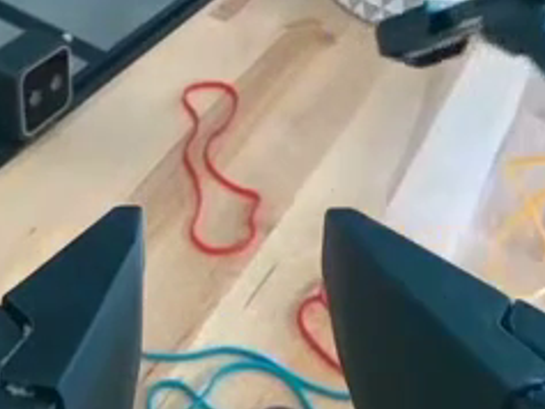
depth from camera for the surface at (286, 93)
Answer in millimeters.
498 mm
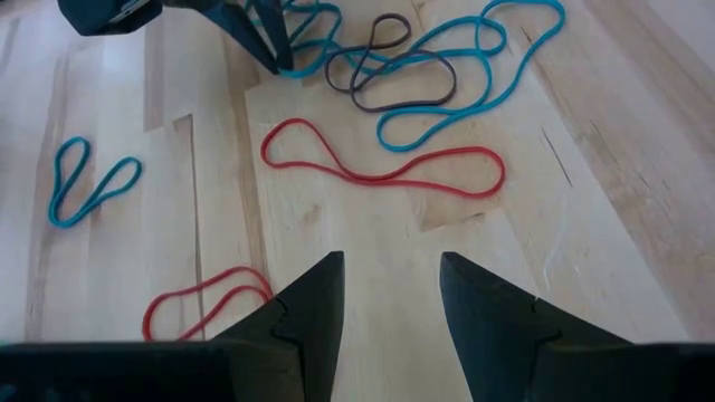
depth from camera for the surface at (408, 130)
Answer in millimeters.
211 mm
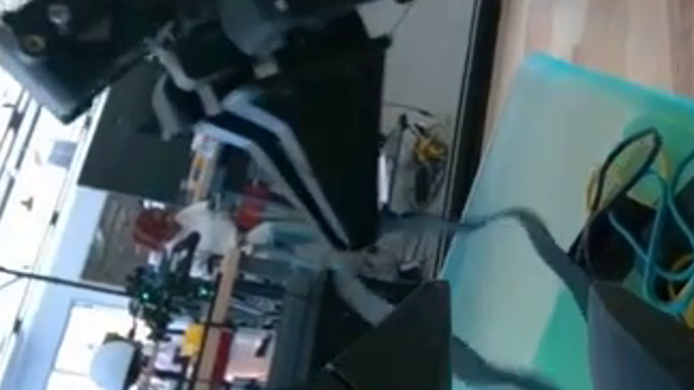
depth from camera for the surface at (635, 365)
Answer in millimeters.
79 mm
